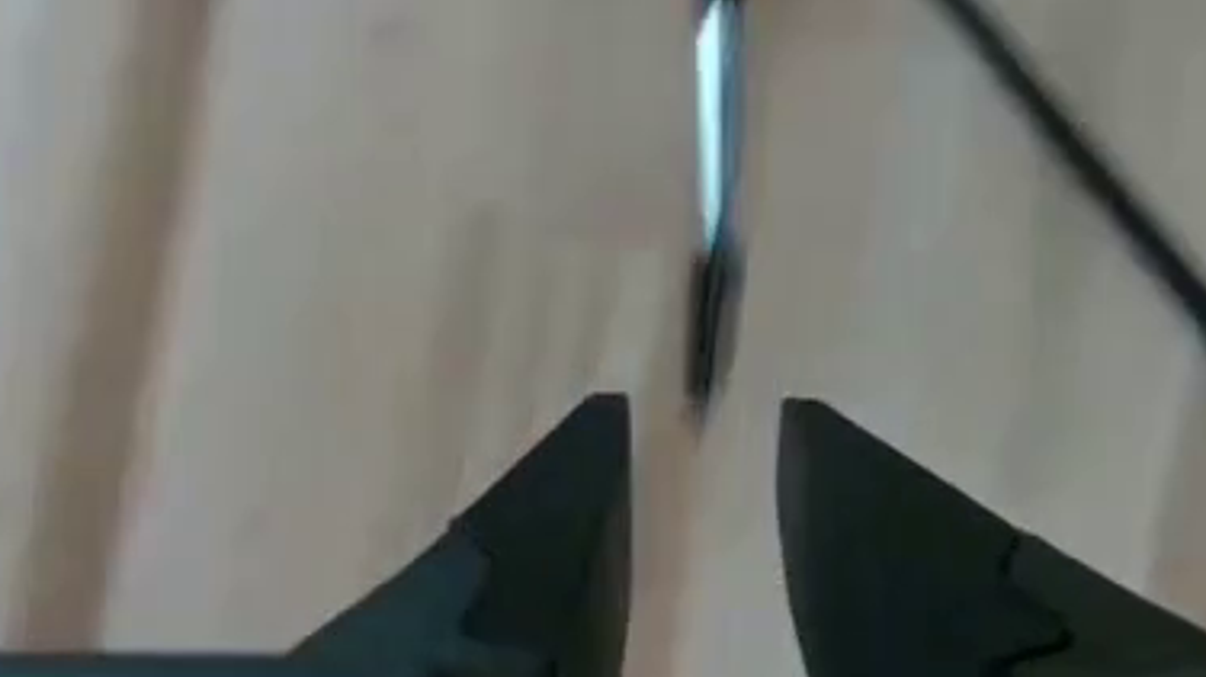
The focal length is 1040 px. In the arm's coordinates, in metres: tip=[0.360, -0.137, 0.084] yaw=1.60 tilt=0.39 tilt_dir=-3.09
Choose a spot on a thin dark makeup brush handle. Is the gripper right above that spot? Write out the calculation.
Thin dark makeup brush handle: at (963, 8)
Where the gripper would land: (688, 396)
Gap right in the picture ≈ 0.048 m
Gap up in the picture ≈ 0.069 m
Picture right, in the arm's axes = (cos(yaw), sin(yaw)) = (cos(1.60), sin(1.60)) = (-0.029, 1.000)
Picture up, in the arm's axes = (-sin(yaw), cos(yaw)) = (-1.000, -0.029)
Move = gap right × picture right + gap up × picture up = 0.048 × (-0.029, 1.000) + 0.069 × (-1.000, -0.029) = (-0.070, 0.046) m
Goal = tip + move = (0.360, -0.137) + (-0.070, 0.046) = (0.290, -0.091) m
Length of the move = √((-0.070)² + 0.046²) = 0.084 m
Lined up (within 0.02 m)? 0.084 ≥ 0.02, so no
